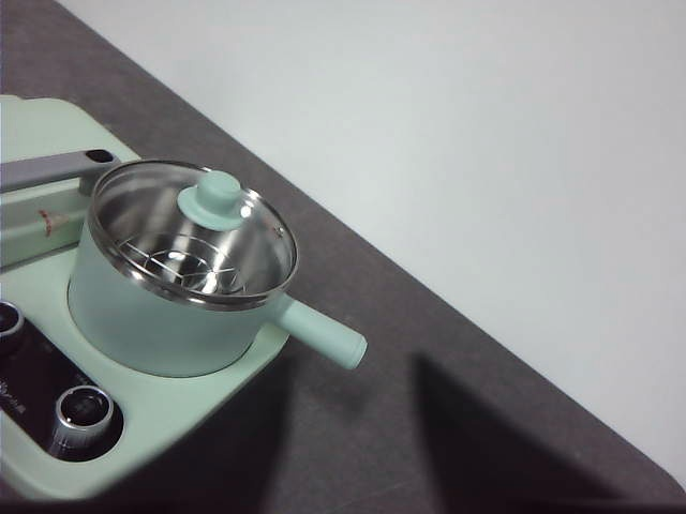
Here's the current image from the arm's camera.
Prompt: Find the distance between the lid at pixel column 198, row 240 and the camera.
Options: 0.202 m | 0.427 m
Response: 0.427 m

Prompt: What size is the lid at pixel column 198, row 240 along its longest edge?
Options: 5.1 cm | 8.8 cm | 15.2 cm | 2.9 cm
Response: 15.2 cm

